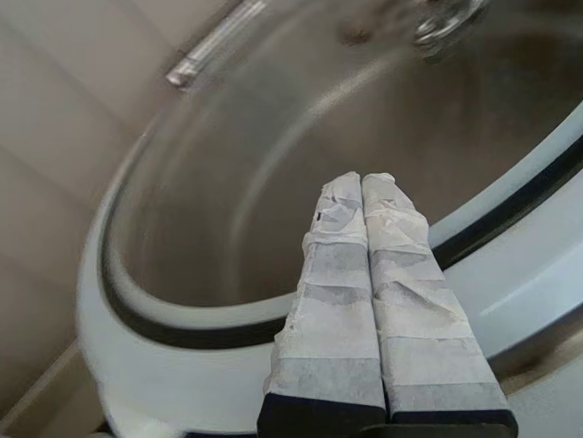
[request] How far away does pixel (101,90) sit from the point where this was shot (millimeters)?
[reply] 396
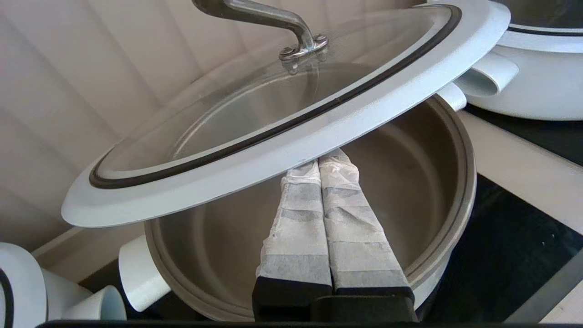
[request] How far away does pixel (142,242) sit from the point where this was shot (millimeters)?
[reply] 308
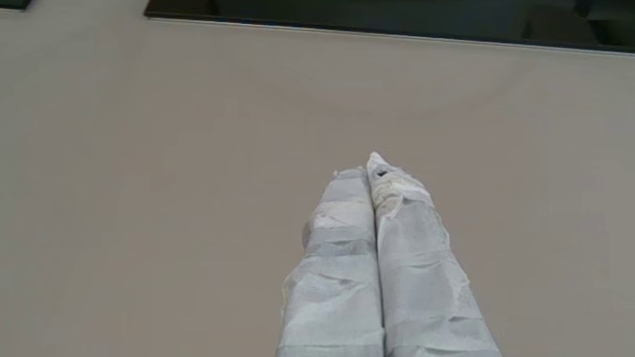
[request] How far away does pixel (9,159) sit from the point where this was shot (millimeters)?
[reply] 304
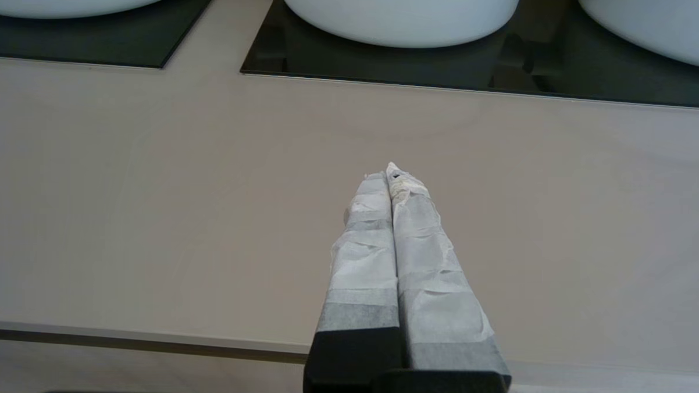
[request] How far away does pixel (242,240) sit from the point where this was shot (millimeters)?
[reply] 263
